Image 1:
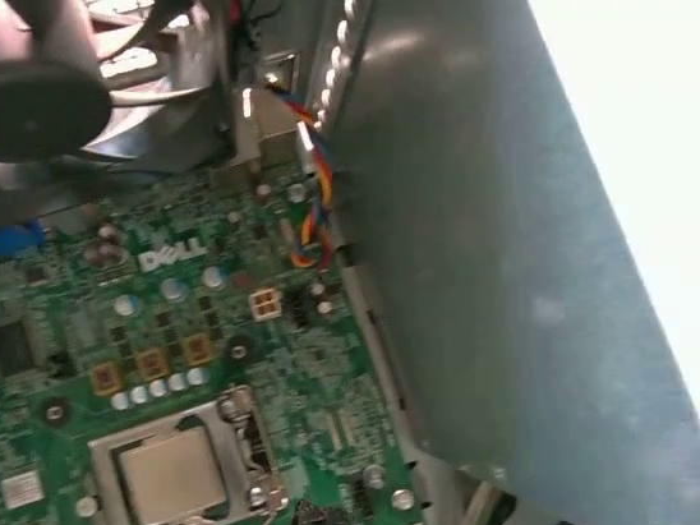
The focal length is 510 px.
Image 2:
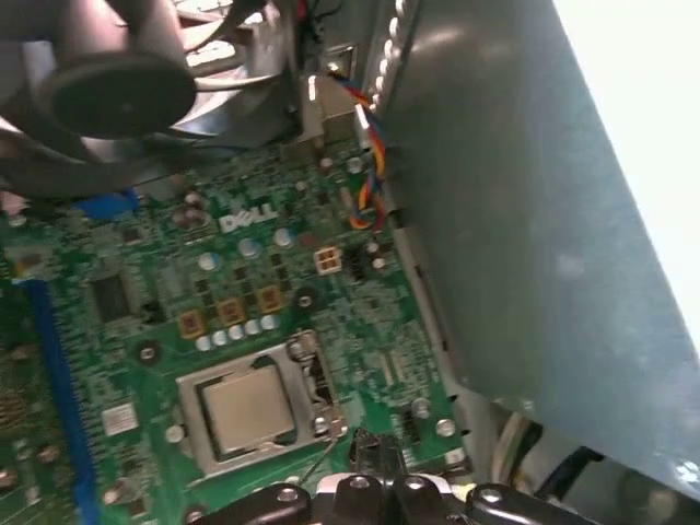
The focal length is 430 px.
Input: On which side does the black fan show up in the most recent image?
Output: Left.
